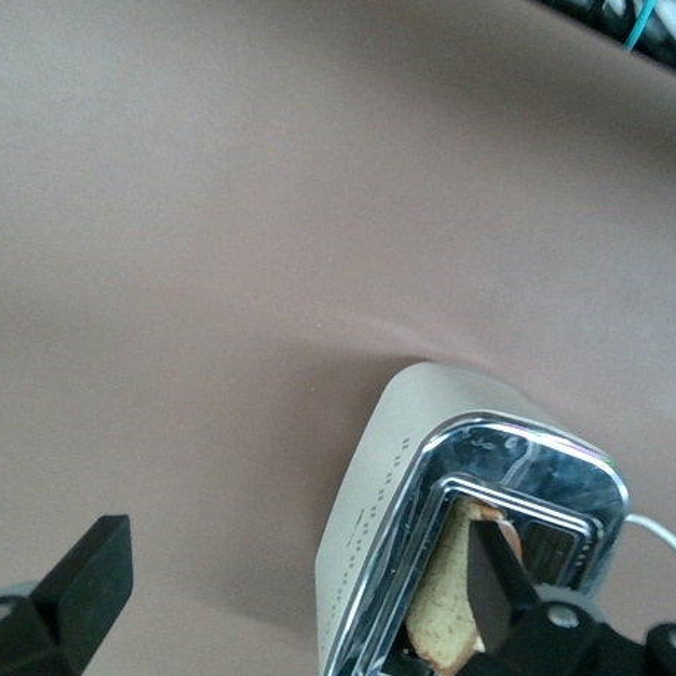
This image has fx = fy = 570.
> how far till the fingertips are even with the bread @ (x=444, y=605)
7.0 inches
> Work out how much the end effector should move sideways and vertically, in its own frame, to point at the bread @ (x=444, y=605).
right: 3.0 inches, down: 5.5 inches
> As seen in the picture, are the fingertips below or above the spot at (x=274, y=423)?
below
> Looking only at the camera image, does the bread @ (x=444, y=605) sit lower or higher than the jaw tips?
lower
